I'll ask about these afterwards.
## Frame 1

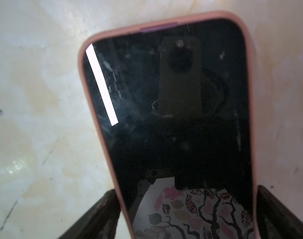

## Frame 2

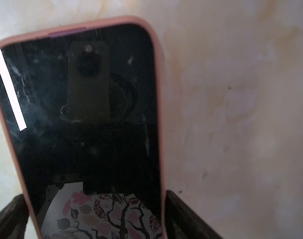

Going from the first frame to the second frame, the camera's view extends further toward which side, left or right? right
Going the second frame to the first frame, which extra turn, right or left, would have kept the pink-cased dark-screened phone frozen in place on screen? right
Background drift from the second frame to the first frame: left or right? right
